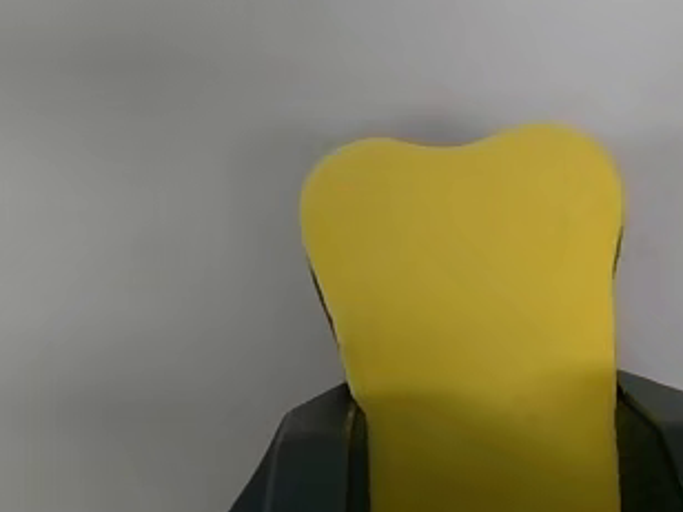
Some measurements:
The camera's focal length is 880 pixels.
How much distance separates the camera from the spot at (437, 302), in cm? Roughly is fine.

Looks like 9 centimeters.

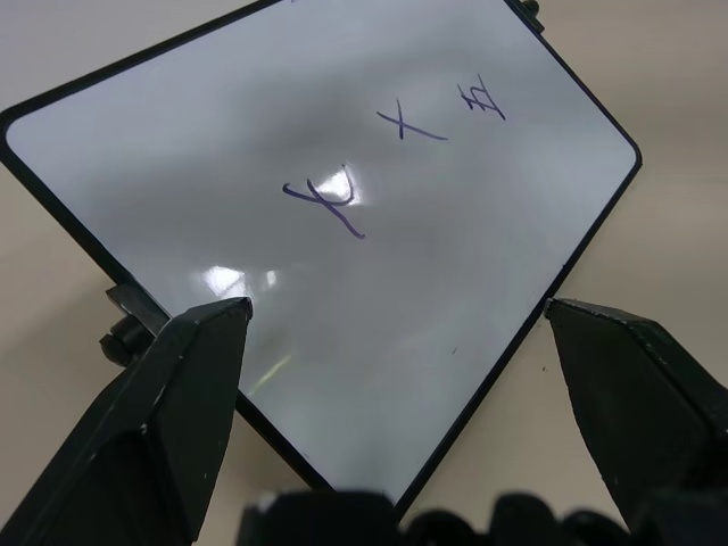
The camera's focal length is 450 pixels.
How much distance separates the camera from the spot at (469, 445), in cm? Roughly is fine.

Looks like 18 centimeters.

